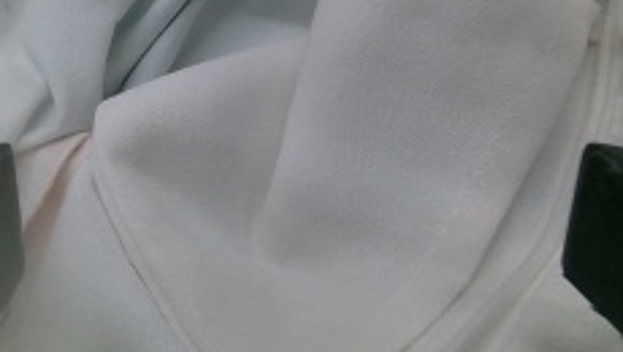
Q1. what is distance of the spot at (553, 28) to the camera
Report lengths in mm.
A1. Depth: 162 mm.

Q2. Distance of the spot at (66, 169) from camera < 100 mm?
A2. No

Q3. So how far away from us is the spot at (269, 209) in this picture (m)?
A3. Roughly 0.15 m.

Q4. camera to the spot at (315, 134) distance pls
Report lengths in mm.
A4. Maybe 151 mm.

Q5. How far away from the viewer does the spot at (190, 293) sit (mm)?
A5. 123 mm from the camera.

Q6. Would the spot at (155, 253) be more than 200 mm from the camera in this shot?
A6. No

